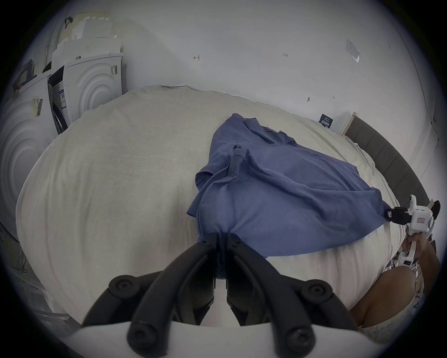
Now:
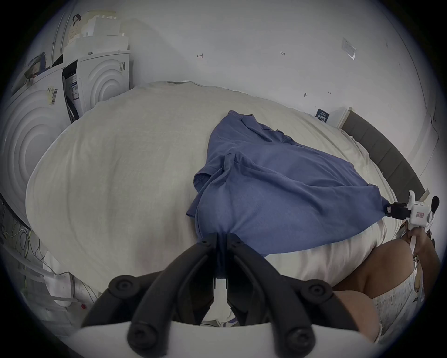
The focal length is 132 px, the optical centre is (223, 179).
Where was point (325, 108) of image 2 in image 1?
[329, 113]
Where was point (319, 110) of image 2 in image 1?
[323, 115]
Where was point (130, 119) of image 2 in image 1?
[110, 135]
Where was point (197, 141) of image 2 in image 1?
[185, 170]
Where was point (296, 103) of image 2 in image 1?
[299, 108]
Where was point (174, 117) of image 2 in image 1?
[160, 132]
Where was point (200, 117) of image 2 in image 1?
[192, 132]
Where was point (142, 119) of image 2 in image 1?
[123, 136]
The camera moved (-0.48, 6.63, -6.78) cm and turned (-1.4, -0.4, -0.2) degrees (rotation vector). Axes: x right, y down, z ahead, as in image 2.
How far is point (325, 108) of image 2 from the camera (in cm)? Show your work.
Match in image 1: (329, 113)
Lens distortion: too large to triangulate
Depth by eye ≈ 98.6 cm
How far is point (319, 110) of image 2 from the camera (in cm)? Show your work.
Match in image 1: (323, 115)
Lens distortion: too large to triangulate
Depth by eye ≈ 101.2 cm
